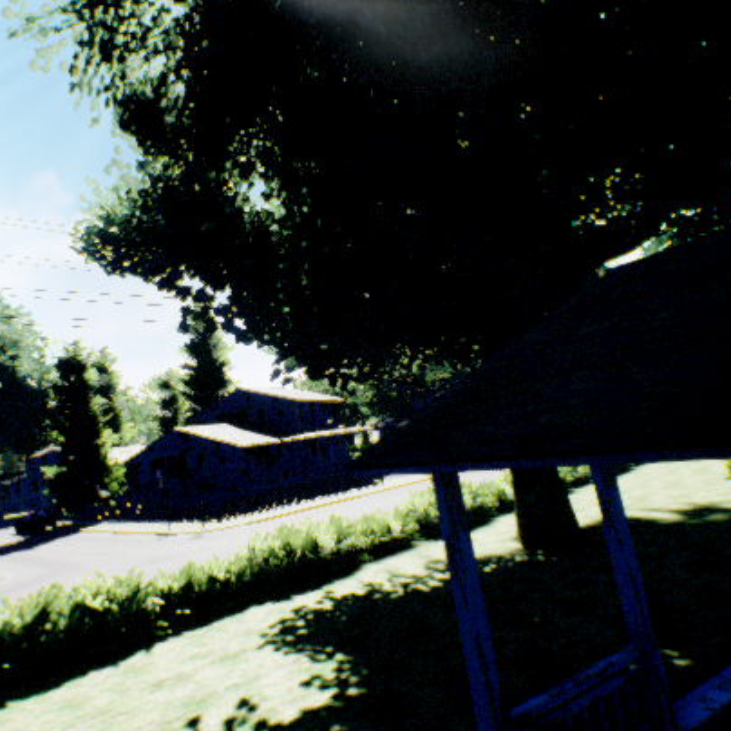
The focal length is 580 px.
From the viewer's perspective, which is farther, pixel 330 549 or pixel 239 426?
pixel 239 426

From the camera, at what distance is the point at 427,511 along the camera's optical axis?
22250 millimetres

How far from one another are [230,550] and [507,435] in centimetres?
2143

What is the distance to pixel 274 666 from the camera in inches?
424

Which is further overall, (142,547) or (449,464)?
(142,547)

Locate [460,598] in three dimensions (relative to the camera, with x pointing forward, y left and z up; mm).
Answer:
(5701, -827, -2141)

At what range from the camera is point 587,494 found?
88.4 feet

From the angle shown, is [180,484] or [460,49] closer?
[460,49]

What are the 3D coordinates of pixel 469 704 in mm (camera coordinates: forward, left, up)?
(8702, -1365, -4717)

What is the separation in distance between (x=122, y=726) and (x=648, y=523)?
16.2m

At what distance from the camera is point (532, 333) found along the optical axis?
7879 mm

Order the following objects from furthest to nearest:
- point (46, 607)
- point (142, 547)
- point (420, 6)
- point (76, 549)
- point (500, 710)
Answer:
point (76, 549), point (142, 547), point (420, 6), point (46, 607), point (500, 710)

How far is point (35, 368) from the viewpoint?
7172 cm

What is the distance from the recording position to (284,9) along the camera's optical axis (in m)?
11.7

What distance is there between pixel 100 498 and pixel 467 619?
49633 millimetres

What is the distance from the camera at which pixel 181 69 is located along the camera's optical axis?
1268 cm

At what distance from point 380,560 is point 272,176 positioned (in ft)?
40.4

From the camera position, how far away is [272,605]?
1493 cm

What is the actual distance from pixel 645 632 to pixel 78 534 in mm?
39608

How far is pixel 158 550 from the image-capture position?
85.8ft

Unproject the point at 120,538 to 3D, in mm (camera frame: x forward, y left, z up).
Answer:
(33065, 14587, -10188)

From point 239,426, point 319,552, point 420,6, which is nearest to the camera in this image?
point 420,6

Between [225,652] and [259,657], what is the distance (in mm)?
960
